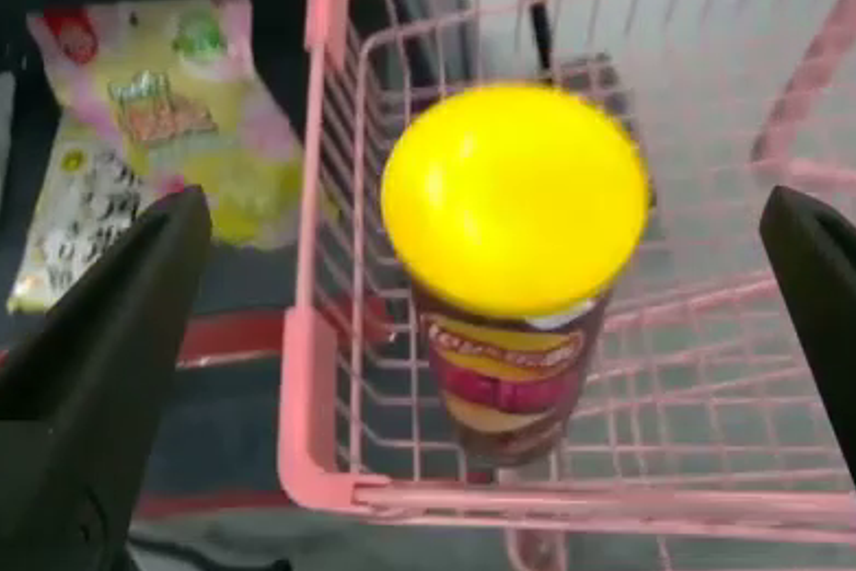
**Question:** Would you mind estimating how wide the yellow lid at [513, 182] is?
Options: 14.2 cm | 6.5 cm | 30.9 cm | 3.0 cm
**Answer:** 6.5 cm

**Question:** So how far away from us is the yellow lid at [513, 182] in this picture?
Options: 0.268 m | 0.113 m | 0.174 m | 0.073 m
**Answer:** 0.174 m

